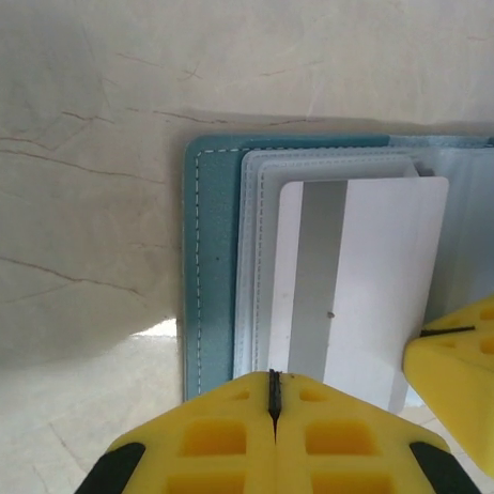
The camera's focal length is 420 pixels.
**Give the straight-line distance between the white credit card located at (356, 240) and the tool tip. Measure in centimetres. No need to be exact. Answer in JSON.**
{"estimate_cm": 5}

